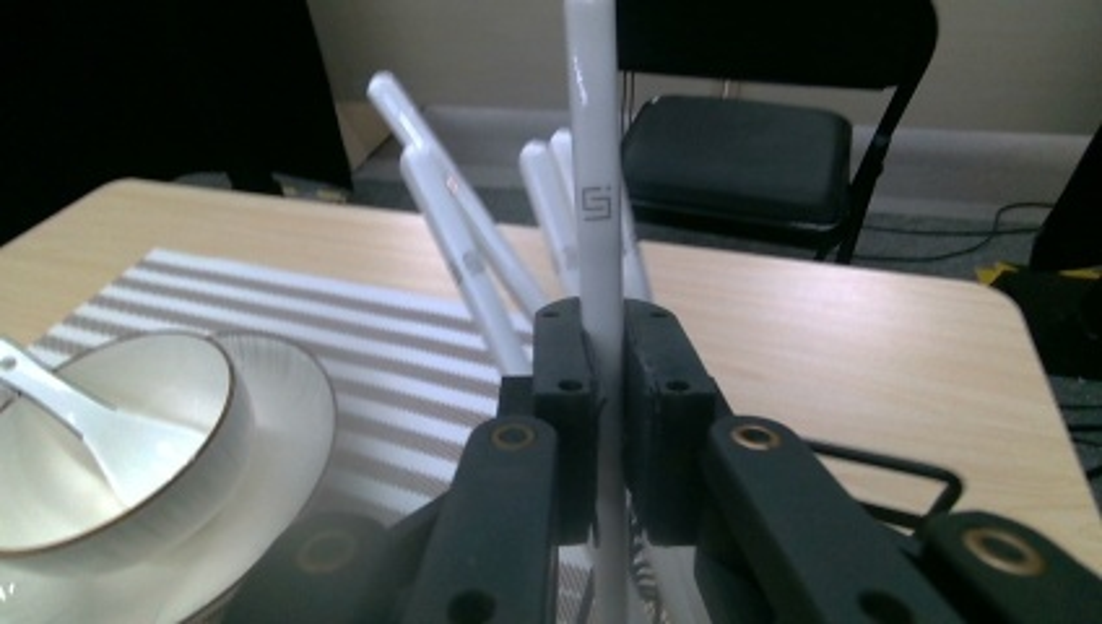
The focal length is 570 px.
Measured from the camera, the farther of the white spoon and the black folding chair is the black folding chair.
